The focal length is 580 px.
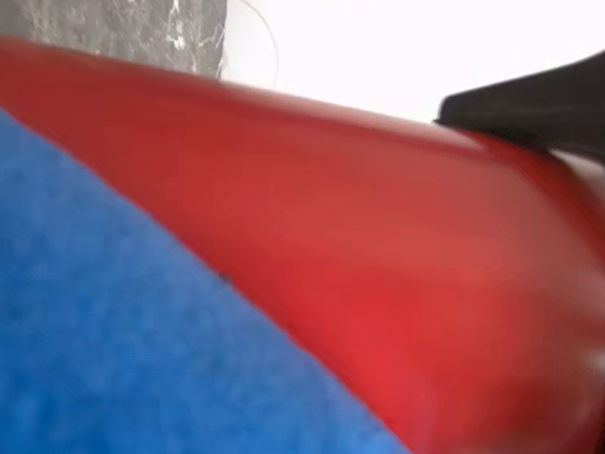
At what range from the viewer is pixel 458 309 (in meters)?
0.08

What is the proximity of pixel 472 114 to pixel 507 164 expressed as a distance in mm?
17

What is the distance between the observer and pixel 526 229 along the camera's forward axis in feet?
0.28

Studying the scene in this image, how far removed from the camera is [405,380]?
0.08 m

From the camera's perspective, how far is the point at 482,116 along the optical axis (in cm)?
10.2

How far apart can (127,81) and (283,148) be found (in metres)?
0.02

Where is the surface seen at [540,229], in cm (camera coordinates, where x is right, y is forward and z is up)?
(3.6, 8.4, 0.0)

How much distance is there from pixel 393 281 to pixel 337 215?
1.2cm

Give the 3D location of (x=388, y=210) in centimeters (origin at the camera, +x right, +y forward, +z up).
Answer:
(1.3, 8.3, 0.2)

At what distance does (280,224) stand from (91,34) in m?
0.25

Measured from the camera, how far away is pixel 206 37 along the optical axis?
0.44 m

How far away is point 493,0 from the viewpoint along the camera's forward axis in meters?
0.46

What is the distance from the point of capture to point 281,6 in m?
0.49

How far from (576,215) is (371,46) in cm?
43.0

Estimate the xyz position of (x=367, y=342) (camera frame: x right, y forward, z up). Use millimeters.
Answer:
(9, 80, -15)

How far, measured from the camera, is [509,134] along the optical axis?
9.9cm

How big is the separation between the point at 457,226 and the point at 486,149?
0.02 metres

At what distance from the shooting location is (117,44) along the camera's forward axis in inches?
12.47
